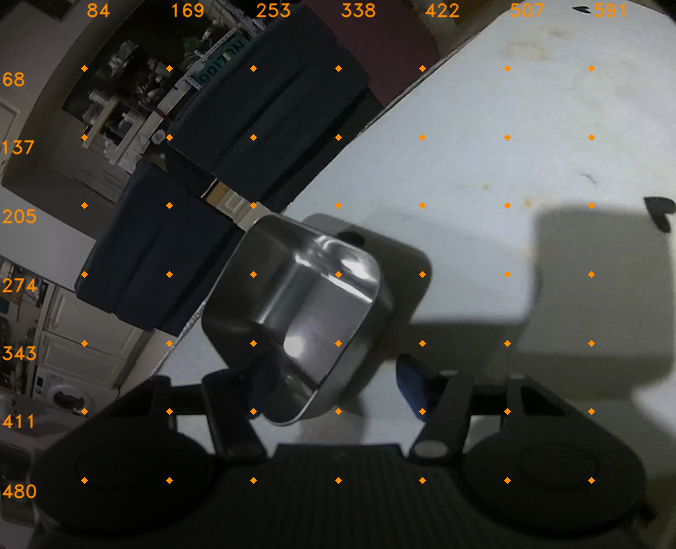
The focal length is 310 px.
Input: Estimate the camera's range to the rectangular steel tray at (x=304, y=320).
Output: In camera coordinates, the rectangular steel tray at (x=304, y=320) has a depth of 23.6 centimetres.
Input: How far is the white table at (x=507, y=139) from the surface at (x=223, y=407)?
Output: The estimated distance from the surface at (x=223, y=407) to the white table at (x=507, y=139) is 23.9 centimetres.
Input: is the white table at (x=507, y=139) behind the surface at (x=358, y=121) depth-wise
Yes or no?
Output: No
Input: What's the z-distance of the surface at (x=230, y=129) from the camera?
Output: Seen from the camera, the surface at (x=230, y=129) lies at a depth of 51.8 centimetres.
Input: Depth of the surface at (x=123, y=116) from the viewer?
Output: The surface at (x=123, y=116) sits 119.1 centimetres from the camera.
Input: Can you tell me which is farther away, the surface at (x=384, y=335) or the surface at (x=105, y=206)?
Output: Between the surface at (x=384, y=335) and the surface at (x=105, y=206), the greater distance from the camera belongs to the surface at (x=105, y=206).
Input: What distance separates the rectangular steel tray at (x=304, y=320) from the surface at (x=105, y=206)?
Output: A straight line from the rectangular steel tray at (x=304, y=320) to the surface at (x=105, y=206) would be 209.7 centimetres long.
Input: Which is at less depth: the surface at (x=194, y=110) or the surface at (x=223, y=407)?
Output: Of the surface at (x=194, y=110) and the surface at (x=223, y=407), the camera is closer to the surface at (x=223, y=407).
